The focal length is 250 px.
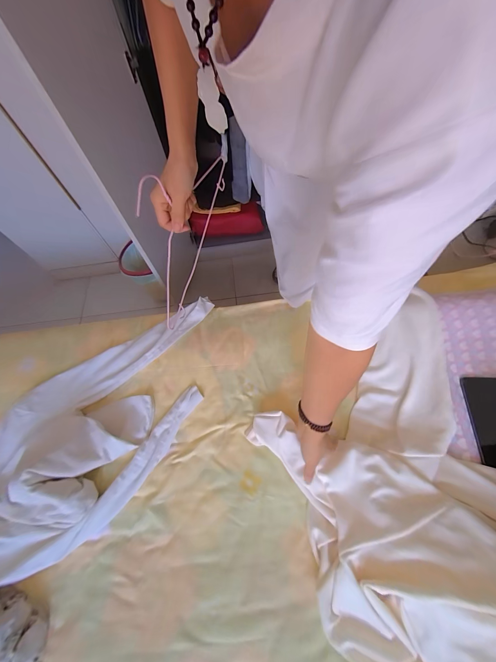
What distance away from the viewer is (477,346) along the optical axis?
532 millimetres

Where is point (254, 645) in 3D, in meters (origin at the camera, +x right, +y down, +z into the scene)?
(0.010, 0.526, 0.415)

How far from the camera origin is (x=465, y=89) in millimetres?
90

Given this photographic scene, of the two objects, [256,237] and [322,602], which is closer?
[322,602]

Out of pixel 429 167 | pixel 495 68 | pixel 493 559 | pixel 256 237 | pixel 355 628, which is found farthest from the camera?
pixel 256 237

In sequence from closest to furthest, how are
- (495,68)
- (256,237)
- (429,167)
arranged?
(495,68), (429,167), (256,237)

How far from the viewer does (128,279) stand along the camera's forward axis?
4.795 feet

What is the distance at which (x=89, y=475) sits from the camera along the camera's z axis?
20.98 inches

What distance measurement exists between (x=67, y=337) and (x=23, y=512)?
0.408 metres

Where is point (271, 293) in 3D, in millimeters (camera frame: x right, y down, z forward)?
(119, -186, 1247)

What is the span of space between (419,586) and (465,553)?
0.280ft

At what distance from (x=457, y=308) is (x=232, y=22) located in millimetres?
620

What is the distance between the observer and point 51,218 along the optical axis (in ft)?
3.934

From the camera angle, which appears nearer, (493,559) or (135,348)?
(493,559)

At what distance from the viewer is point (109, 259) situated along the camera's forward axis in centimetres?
143.7

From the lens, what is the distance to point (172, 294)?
3.418 feet

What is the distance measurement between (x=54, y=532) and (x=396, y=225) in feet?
2.306

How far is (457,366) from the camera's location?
20.83 inches

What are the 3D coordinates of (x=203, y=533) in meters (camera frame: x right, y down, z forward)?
(-0.089, 0.401, 0.492)

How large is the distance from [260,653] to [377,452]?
0.384 m

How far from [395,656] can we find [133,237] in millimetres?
1033

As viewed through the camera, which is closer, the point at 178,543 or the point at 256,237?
the point at 178,543

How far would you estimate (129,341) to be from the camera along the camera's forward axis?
0.665 meters
